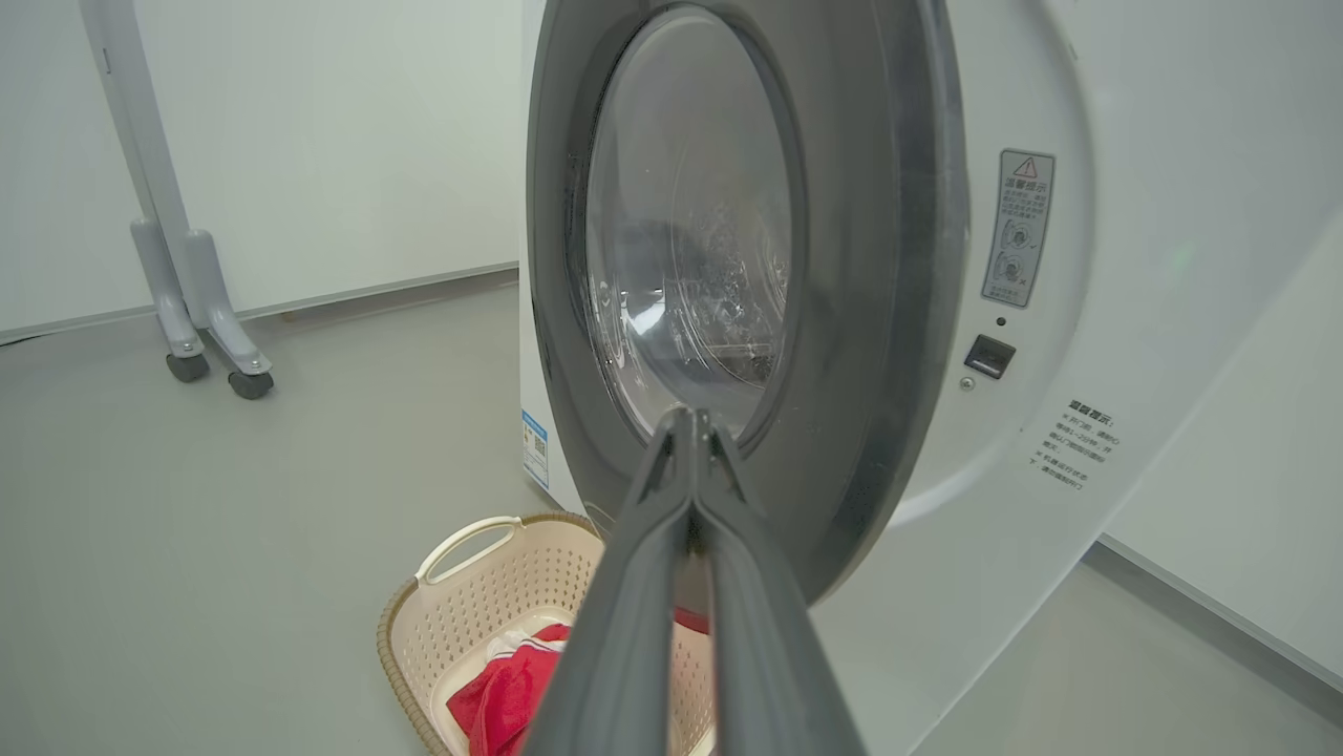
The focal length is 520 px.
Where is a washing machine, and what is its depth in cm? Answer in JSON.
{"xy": [925, 224], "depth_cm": 14.7}
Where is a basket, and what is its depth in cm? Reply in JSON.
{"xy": [515, 589], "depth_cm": 54.6}
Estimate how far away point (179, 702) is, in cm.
45.5
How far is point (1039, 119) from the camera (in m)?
0.24
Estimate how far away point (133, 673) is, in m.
0.47
